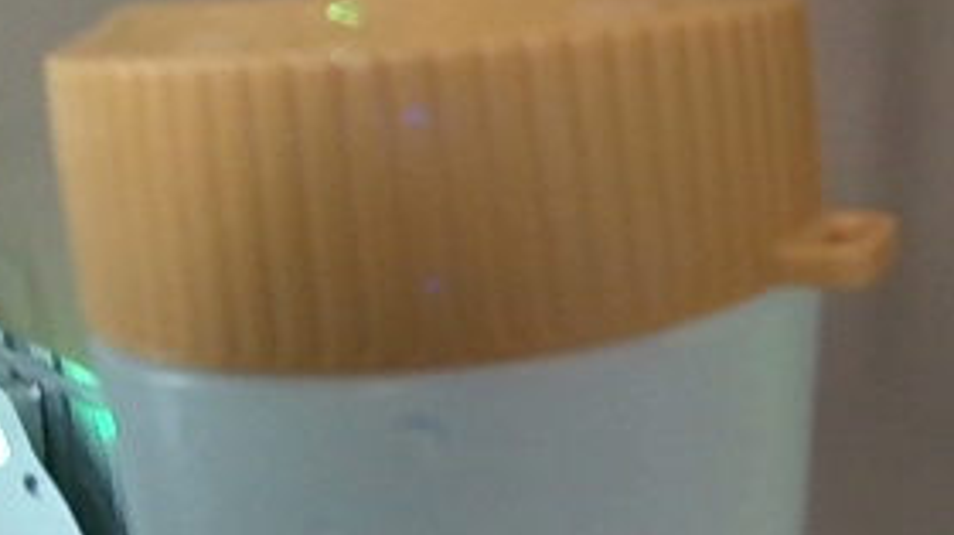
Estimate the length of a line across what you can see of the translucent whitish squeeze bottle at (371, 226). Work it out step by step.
Real size ≈ 5.9 cm
Edge pixels: (82, 282), (812, 141)
Size in the image = √((812 - 82)² + (282 - 141)²) = 743 px
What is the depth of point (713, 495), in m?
0.11
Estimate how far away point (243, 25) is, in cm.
9.5
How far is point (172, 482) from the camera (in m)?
0.11
